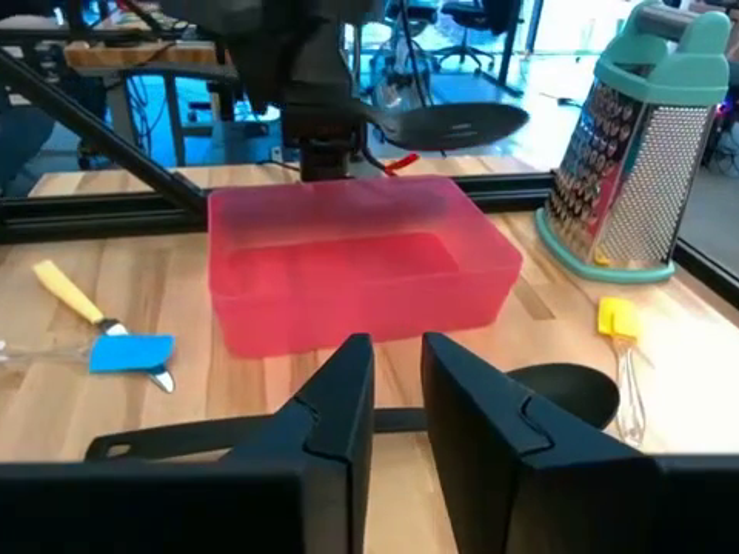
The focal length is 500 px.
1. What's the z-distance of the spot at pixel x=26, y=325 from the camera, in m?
About 0.411 meters.
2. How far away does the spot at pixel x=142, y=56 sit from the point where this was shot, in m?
About 1.361 meters.
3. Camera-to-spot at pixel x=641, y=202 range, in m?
About 0.482 meters.
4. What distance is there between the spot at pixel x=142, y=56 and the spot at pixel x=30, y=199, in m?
About 1.005 meters.
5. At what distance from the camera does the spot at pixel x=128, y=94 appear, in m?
About 1.398 meters.
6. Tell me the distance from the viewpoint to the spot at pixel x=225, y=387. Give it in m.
About 0.370 meters.
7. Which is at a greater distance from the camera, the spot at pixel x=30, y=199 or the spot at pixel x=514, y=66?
The spot at pixel x=514, y=66.
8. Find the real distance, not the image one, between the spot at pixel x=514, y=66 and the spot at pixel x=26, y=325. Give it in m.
About 4.211 meters.
